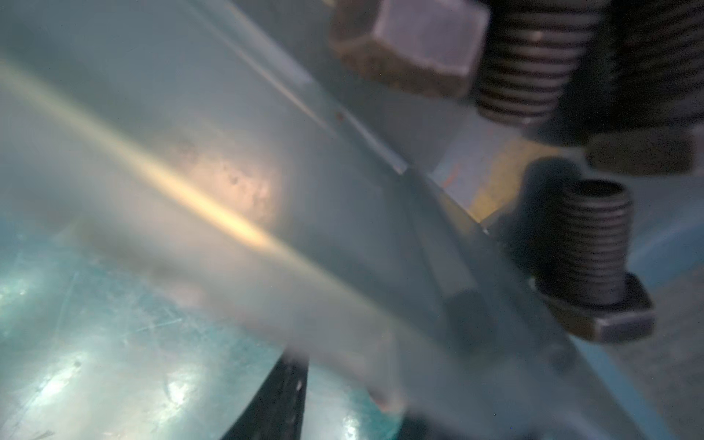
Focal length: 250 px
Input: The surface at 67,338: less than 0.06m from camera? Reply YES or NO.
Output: NO
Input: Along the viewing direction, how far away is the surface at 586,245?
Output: 0.068m
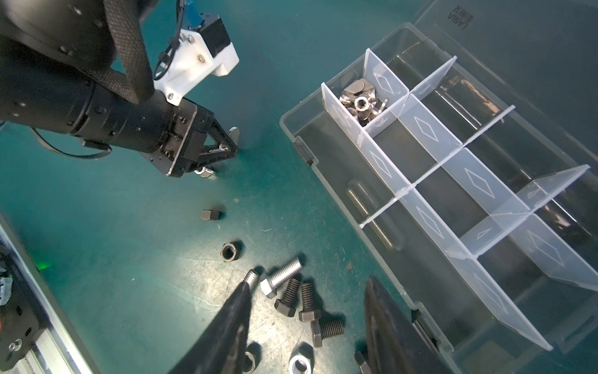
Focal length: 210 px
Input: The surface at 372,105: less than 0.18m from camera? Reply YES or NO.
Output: NO
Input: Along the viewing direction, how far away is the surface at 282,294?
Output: 0.251m
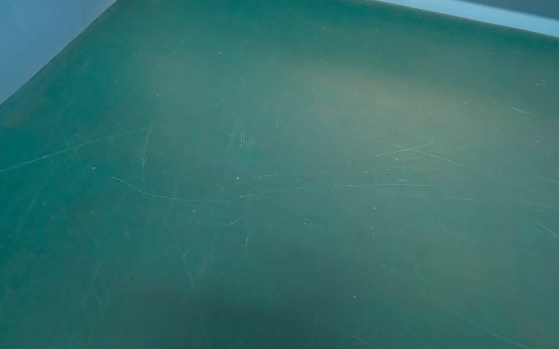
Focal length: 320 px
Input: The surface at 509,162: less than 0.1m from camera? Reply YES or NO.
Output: NO
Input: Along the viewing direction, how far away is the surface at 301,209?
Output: 0.194m
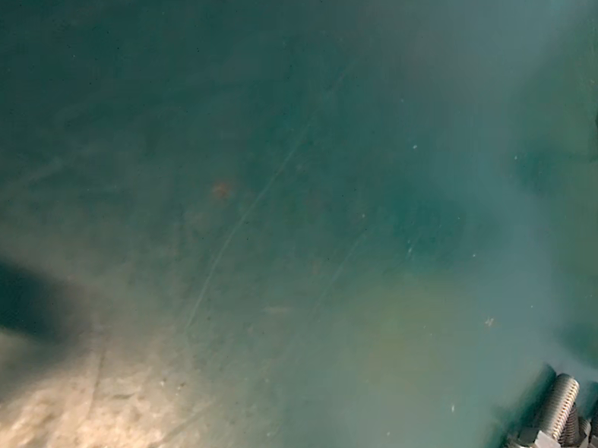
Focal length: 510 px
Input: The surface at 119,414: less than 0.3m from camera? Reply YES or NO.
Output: YES
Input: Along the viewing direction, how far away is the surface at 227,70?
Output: 0.119m
